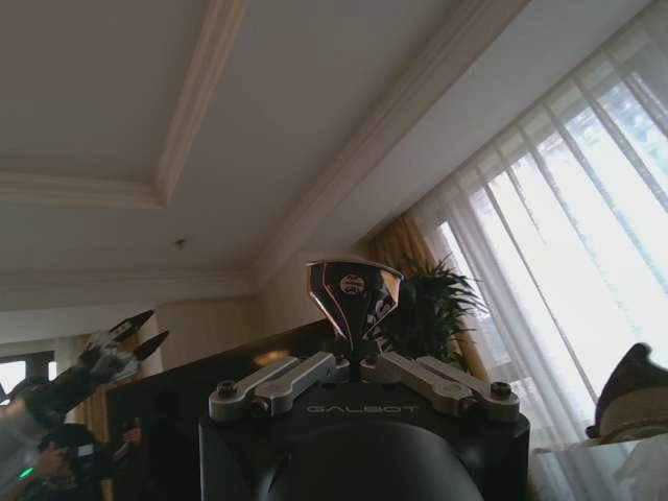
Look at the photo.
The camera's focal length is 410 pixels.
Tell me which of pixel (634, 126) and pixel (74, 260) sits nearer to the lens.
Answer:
pixel (634, 126)
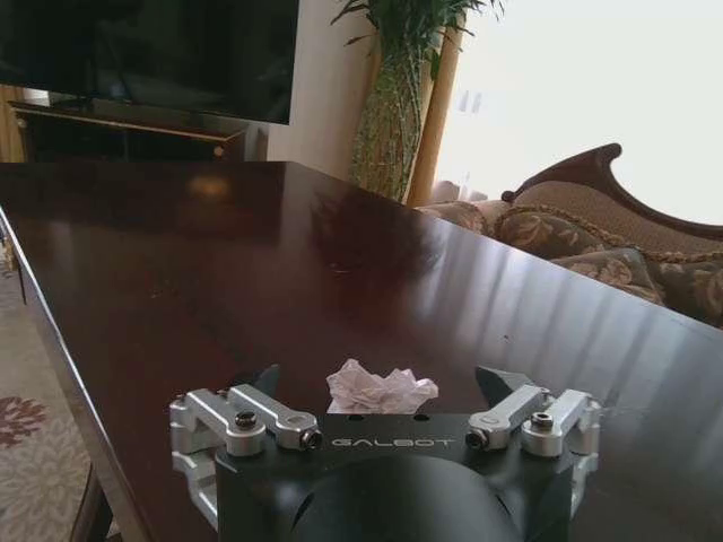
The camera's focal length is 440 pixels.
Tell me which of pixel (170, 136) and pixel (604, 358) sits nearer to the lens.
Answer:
pixel (604, 358)
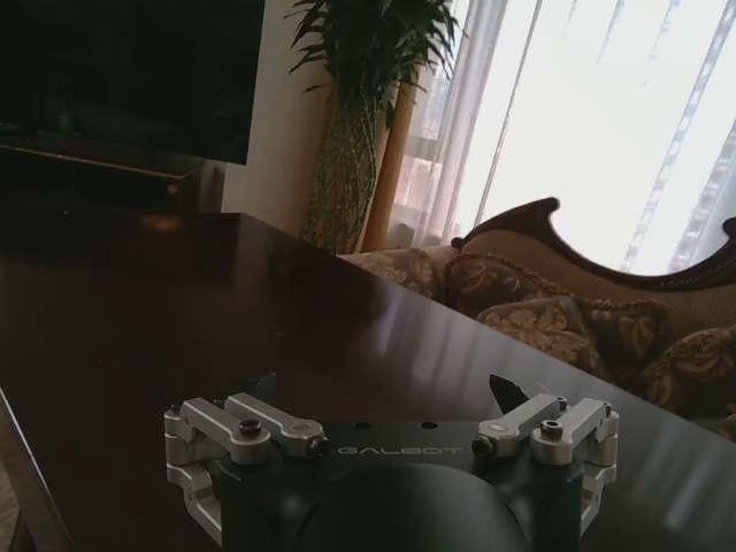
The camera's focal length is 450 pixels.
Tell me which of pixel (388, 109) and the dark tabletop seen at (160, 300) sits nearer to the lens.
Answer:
the dark tabletop seen at (160, 300)
